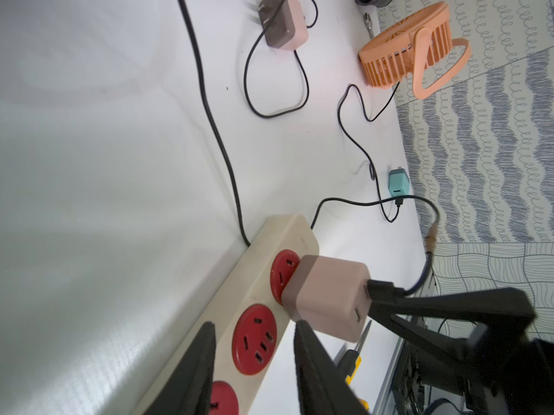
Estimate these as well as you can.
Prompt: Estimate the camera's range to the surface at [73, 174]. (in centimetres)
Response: 10.2 cm.

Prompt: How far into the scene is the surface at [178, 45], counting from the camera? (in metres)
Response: 0.152 m.

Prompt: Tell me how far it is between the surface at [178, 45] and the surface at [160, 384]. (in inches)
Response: 7.6 in.

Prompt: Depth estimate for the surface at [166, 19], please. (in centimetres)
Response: 14.7 cm.

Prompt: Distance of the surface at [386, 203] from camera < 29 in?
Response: Yes.

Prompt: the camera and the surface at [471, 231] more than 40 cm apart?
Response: Yes.

